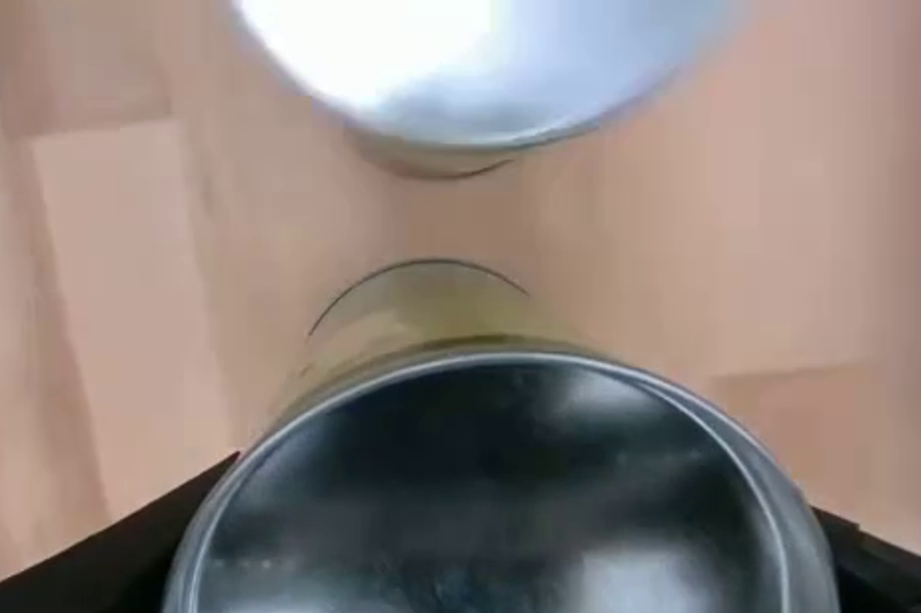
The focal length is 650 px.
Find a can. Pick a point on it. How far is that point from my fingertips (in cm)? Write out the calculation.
Where the fingertips would meet: pixel (467, 473), depth: about 10.9 cm
Can: pixel (502, 538), depth: about 6.8 cm
Ahead = object depth - fingertip depth = 6.8 - 10.9 = -4.1 cm
Right of the fingertips: about 0.0 cm
Down from the fingertips: about 0.0 cm
Straight-line distance = sqrt(ahead^2 + right^2 + down^2) = sqrt((-4.1)^2 + 0.0^2 + 0.0^2) = 4.1 cm
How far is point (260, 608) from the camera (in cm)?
6.6
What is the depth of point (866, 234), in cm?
17.3
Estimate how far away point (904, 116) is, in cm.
16.6
